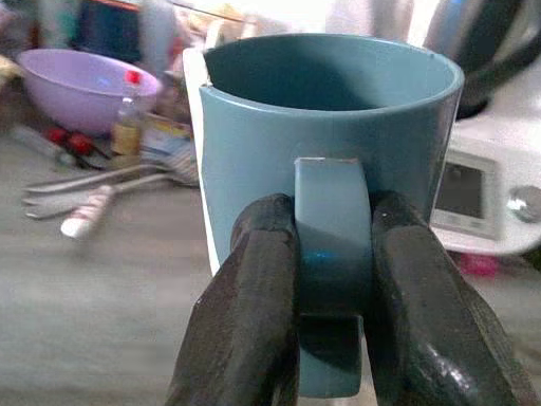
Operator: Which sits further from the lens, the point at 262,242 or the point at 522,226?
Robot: point at 522,226
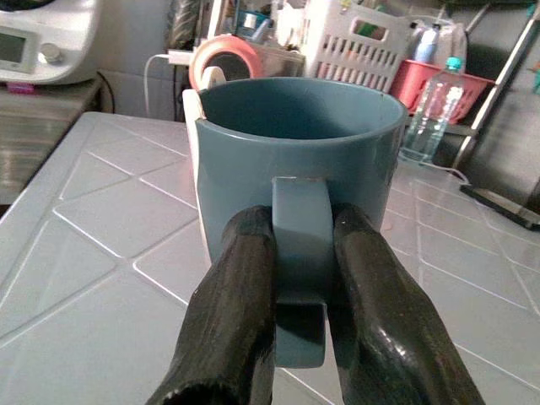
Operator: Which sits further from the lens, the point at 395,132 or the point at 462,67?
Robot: point at 462,67
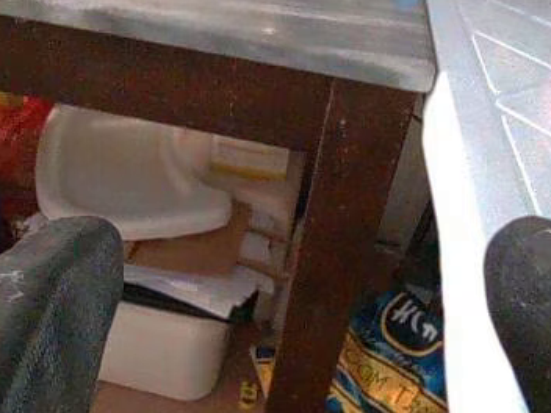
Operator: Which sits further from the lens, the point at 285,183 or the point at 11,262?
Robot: point at 285,183
